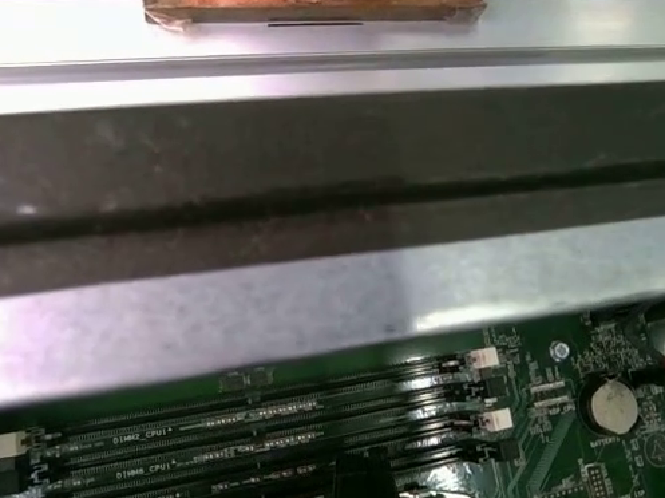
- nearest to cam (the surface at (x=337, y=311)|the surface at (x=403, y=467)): The surface at (x=337, y=311)
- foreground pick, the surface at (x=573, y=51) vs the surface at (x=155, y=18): The surface at (x=155, y=18)
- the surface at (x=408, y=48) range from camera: 0.250 m
